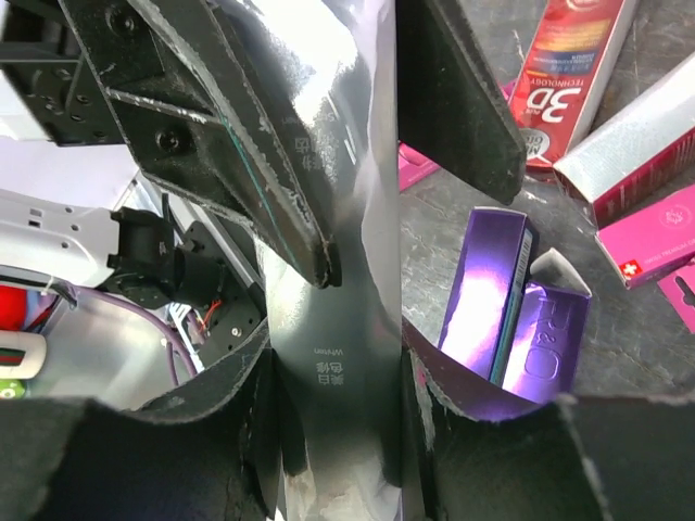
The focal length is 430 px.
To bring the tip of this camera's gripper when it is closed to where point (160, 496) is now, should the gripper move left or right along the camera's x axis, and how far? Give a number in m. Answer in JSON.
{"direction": "left", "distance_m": 0.020}

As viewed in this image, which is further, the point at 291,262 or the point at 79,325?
the point at 79,325

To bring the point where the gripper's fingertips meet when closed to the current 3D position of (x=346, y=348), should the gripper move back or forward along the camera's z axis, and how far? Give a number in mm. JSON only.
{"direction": "back", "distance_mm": 45}

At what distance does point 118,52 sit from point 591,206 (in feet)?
0.906

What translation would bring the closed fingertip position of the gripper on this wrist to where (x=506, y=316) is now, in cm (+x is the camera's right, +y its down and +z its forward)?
(11.1, 1.7, 13.9)

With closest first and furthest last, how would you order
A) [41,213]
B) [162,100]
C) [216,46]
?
[216,46] < [162,100] < [41,213]

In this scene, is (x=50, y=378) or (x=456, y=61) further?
(x=50, y=378)

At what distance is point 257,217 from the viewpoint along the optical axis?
0.305 feet

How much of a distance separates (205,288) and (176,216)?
186 millimetres

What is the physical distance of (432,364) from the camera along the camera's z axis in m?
0.095

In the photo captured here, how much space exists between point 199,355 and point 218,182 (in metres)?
0.446

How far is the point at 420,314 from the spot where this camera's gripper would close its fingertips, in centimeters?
23.4

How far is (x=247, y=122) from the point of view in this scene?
7.9cm

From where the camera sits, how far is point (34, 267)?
13.84 inches

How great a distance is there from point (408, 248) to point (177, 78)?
31.1cm

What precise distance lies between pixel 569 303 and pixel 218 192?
9.42 inches

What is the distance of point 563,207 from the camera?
1.076 feet

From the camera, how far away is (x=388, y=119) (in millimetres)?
89

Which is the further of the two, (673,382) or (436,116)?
(673,382)

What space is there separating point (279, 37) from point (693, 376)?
0.313 m

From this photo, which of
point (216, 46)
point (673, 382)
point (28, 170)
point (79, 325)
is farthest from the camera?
point (79, 325)

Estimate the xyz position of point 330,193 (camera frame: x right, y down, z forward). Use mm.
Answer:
(-3, -14, 88)

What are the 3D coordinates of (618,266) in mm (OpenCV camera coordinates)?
(175, 3, 270)

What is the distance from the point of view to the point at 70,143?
22.6 cm

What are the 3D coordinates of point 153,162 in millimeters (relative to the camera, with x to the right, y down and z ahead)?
(-50, -26, 109)

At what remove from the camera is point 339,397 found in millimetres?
108

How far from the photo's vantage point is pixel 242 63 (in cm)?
7.8
